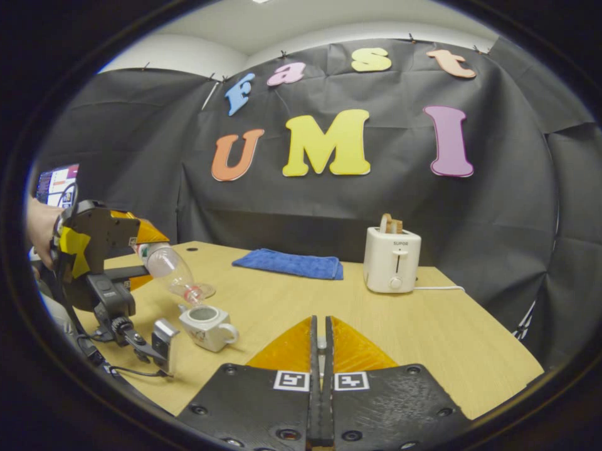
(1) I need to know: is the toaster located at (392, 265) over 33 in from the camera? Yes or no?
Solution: no
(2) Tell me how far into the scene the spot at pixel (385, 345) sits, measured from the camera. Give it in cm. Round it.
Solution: The depth of the spot at pixel (385, 345) is 23 cm.
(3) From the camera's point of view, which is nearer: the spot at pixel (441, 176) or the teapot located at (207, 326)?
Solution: Between the spot at pixel (441, 176) and the teapot located at (207, 326), the lens is nearest to the teapot located at (207, 326).
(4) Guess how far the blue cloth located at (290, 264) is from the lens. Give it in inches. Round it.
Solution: The distance between the lens and the blue cloth located at (290, 264) is 25 in.
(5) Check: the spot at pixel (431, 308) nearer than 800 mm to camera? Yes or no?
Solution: yes
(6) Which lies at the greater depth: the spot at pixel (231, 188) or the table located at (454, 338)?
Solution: Of the two, the spot at pixel (231, 188) and the table located at (454, 338), the farther is the spot at pixel (231, 188).
